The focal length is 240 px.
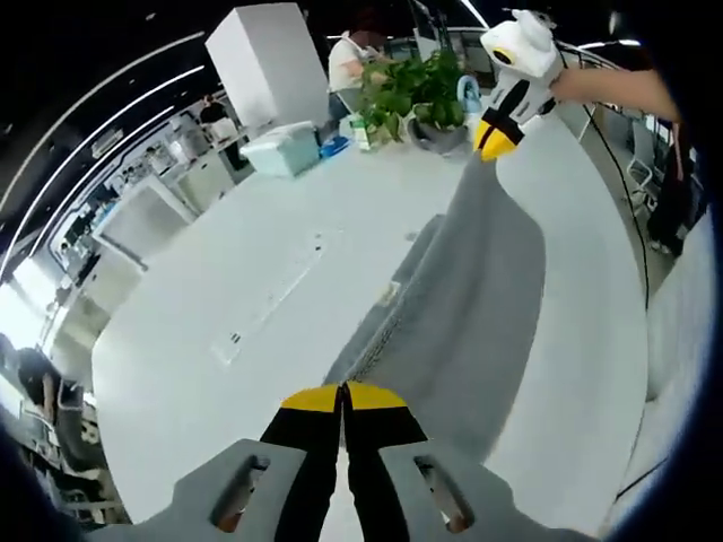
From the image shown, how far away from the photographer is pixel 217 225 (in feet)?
2.01

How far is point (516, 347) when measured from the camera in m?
0.20

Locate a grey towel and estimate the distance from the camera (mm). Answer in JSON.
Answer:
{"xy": [464, 305], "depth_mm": 239}

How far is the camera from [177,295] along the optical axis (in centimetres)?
44.4

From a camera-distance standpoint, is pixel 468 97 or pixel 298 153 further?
pixel 298 153

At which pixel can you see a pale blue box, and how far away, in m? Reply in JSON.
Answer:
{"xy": [284, 147], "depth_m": 0.588}

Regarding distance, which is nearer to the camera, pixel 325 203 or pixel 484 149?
pixel 484 149

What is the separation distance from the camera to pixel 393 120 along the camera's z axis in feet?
1.78

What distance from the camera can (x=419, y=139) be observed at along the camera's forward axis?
55.7cm

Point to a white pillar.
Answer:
(266, 63)

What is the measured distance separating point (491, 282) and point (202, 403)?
16.58 inches

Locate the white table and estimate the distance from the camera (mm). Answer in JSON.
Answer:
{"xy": [226, 294], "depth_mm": 395}

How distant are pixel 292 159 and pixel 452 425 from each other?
0.71 meters

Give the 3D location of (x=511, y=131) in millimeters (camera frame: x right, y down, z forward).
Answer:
(173, -155, 181)

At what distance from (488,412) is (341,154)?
0.75 meters

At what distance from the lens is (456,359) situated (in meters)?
0.21

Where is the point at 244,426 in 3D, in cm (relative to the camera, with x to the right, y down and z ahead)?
(-13.0, 18.5, 22.7)

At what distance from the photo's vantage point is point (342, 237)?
40.7cm

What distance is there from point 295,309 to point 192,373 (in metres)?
0.21

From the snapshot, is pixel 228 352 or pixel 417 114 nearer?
pixel 228 352

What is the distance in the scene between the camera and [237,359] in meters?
0.30
